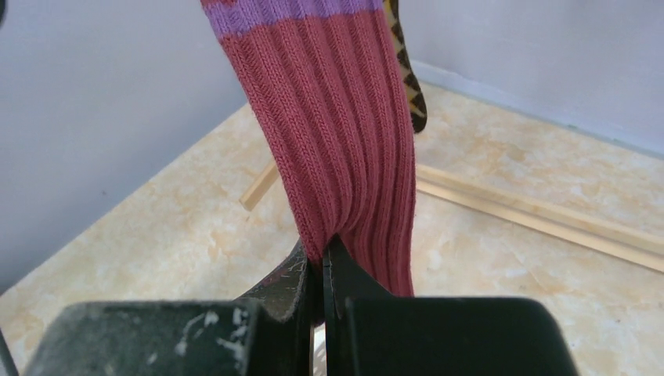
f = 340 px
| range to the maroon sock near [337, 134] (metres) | 0.10 |
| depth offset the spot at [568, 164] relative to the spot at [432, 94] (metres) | -0.13 |
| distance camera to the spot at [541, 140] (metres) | 0.49 |
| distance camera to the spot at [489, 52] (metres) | 0.53 |
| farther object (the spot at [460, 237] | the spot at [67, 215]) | spot at [67, 215] |
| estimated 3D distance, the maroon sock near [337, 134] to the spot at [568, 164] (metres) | 0.48 |
